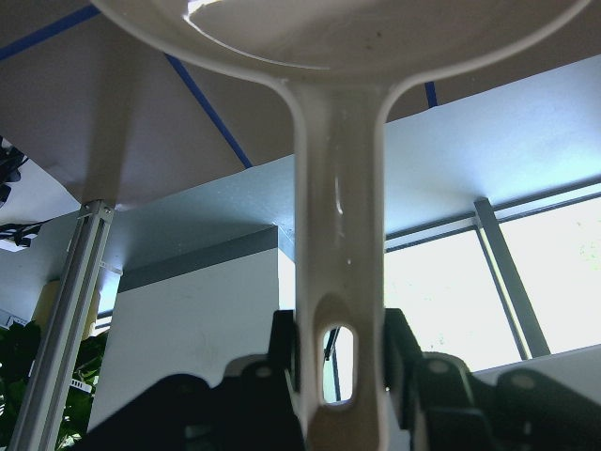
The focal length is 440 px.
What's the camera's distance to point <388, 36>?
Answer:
19.6 cm
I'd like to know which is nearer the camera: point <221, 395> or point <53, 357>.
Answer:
point <221, 395>
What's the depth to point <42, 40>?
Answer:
42.2 cm
